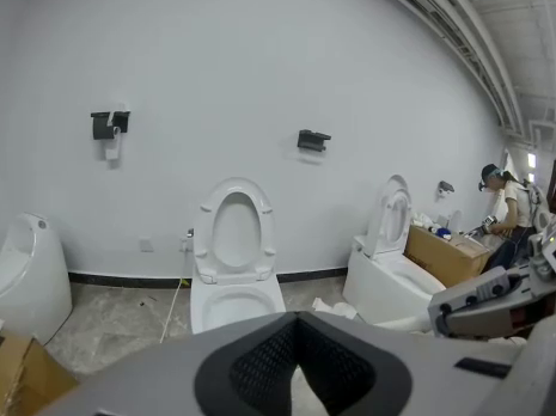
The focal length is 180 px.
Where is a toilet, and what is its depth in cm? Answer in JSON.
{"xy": [234, 295], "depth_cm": 75.3}
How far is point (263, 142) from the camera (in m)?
0.930
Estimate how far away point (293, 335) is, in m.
0.096
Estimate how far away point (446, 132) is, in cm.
137.5
